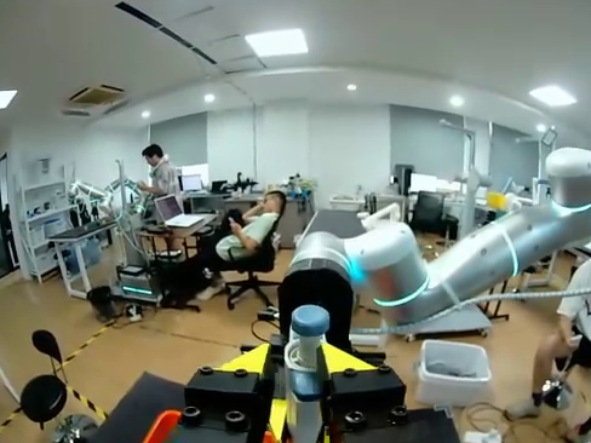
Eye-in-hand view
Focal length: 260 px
the spot at pixel (205, 96) farther than the spot at pixel (195, 295) by (metres) = 1.53
camera range to the spot at pixel (132, 293) (metres) = 2.05
depth at the spot at pixel (426, 126) (metres) = 4.48
